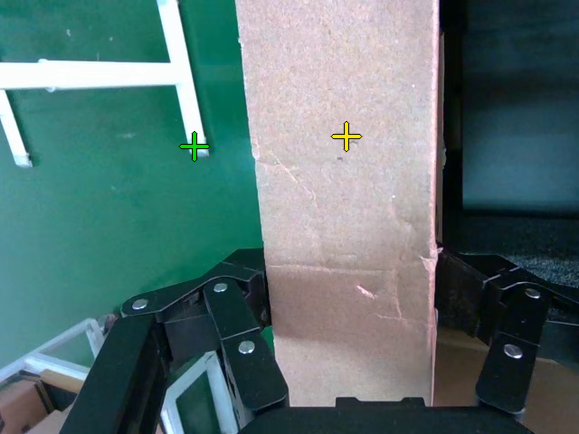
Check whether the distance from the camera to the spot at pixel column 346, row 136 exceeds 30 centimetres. No.
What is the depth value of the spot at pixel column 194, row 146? 136.6 centimetres.
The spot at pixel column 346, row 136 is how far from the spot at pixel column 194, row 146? 131.0 centimetres.
